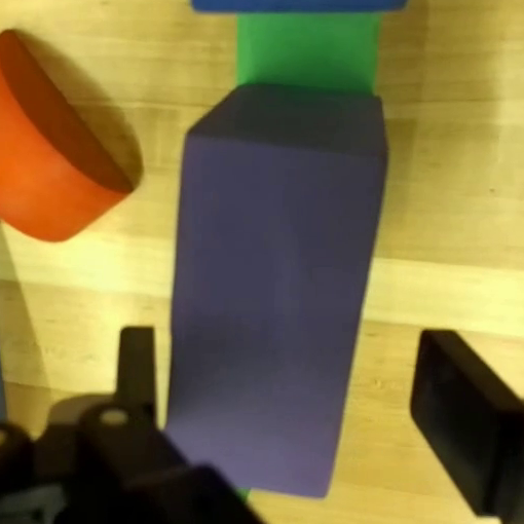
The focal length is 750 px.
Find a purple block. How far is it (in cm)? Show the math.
Position in the image: (275, 274)
Endpoints: (176, 275), (363, 298)
Apparent size = √((363 − 176)² + (298 − 275)²) = 188 px
Real size ≈ 3.5 cm
Depth = focal length × real size ÷ apparent size = 750 × 3.5 ÷ 188 = 14.0 cm
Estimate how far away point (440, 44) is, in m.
0.257
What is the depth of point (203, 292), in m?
0.146
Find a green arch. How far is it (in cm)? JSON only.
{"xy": [307, 49], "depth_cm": 19.6}
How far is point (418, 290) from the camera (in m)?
0.290
